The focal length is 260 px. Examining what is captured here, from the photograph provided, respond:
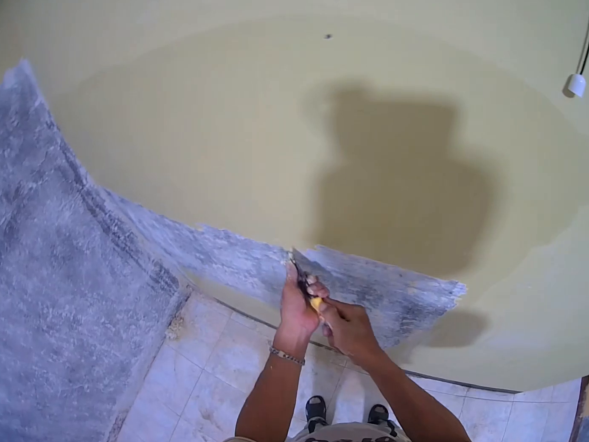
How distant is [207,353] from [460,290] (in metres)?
1.67

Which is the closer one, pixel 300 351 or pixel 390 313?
pixel 300 351

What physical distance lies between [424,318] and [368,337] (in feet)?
0.87

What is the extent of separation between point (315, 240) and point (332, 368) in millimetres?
1227

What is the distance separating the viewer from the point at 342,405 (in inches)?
48.29

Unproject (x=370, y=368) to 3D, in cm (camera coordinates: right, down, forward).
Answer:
(11.3, 22.9, 34.3)

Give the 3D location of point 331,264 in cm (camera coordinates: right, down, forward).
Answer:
(7.1, 8.4, 49.9)

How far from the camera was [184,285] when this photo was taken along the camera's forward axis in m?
1.69

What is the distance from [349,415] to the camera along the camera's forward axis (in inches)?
45.81

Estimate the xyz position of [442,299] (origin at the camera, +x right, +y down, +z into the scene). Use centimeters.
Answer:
(28.1, 15.1, 42.6)

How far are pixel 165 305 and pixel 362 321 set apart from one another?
1.63m

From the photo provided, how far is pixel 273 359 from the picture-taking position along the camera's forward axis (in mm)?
396

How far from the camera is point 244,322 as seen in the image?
159.7 centimetres

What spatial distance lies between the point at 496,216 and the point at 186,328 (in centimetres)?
195.9

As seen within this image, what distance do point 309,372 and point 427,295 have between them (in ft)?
3.91

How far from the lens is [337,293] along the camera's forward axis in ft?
2.00

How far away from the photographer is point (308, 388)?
1.31 metres

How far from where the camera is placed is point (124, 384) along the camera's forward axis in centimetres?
124.8

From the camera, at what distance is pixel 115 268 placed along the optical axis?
3.739ft
